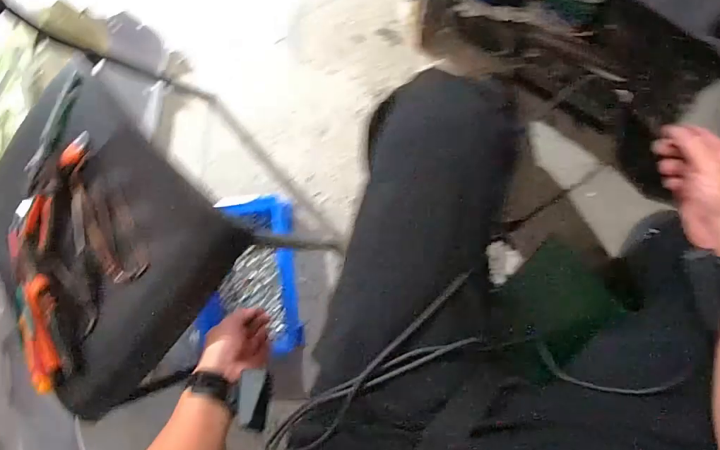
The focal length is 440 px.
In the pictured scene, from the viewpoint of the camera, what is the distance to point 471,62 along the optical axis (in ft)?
2.591

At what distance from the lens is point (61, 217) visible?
478 millimetres

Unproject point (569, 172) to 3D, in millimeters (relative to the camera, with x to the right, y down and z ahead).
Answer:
(410, -97, 785)

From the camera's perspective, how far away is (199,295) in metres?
0.472

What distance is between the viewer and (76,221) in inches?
18.76

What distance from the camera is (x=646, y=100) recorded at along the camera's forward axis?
611mm

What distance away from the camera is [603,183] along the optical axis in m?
0.785

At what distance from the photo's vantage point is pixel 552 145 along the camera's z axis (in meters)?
0.782

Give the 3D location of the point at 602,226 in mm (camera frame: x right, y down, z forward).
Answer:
(471, 12, 759)

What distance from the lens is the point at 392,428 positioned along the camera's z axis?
13.47 inches

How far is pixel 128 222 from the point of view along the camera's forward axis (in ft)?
1.509
